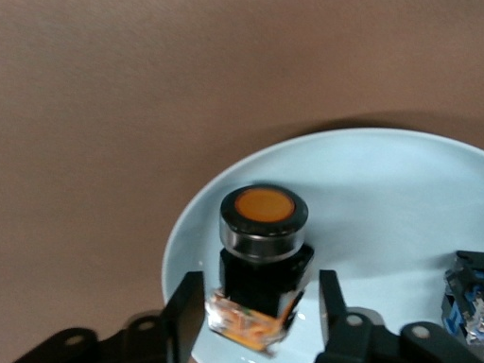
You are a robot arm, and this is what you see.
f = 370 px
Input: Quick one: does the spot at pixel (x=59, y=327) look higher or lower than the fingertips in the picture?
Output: The spot at pixel (x=59, y=327) is lower in the picture.
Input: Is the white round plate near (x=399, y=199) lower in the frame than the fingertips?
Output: No.
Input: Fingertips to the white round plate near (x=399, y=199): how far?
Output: My estimate: 0.072 m.
